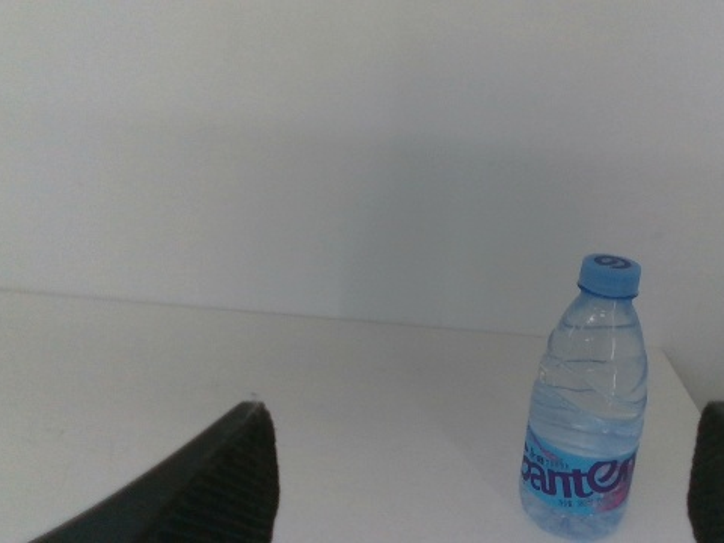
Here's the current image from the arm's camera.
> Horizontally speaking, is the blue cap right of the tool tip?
Yes
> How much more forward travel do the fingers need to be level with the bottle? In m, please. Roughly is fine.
Approximately 0.23 metres
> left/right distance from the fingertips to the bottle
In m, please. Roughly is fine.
0.07 metres to the right
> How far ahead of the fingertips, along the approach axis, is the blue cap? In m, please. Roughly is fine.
Approximately 0.24 metres
